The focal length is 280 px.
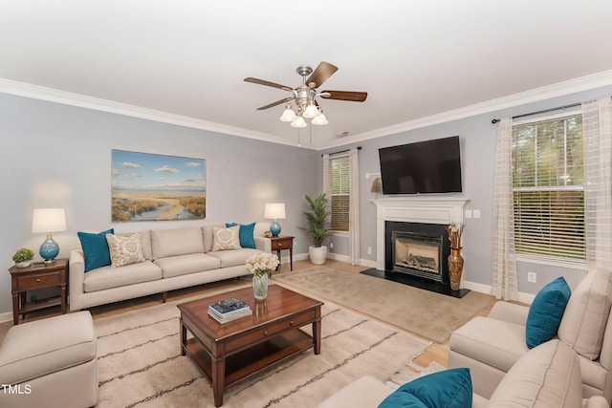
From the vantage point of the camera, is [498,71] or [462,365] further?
[498,71]

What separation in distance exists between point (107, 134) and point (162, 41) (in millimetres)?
2156

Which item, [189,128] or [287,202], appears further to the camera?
[287,202]

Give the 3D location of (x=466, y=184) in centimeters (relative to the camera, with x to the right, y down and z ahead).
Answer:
(242, -29, 420)

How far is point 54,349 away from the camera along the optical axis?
5.37 ft

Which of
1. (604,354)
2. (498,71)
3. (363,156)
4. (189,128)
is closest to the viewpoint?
(604,354)

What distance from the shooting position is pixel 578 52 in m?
2.58

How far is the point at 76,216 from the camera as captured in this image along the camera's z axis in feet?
12.0

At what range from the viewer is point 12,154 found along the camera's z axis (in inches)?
128

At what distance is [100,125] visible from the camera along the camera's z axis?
3.81m

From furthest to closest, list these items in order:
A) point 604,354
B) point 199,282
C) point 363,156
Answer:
point 363,156, point 199,282, point 604,354

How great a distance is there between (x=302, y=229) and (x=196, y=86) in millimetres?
3708

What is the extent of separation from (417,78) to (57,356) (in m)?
3.84

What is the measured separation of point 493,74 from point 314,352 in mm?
3388

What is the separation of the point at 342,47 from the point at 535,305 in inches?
95.9

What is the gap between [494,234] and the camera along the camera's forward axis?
3842 millimetres

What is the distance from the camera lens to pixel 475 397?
1.21 metres

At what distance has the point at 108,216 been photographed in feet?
12.8

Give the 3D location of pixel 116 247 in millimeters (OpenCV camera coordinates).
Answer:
(-2402, 557, 3518)

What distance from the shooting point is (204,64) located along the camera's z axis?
109 inches

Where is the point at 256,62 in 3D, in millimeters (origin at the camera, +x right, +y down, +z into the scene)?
(-483, -1389, 2729)

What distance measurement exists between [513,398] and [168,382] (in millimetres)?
2185

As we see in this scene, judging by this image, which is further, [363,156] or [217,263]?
[363,156]
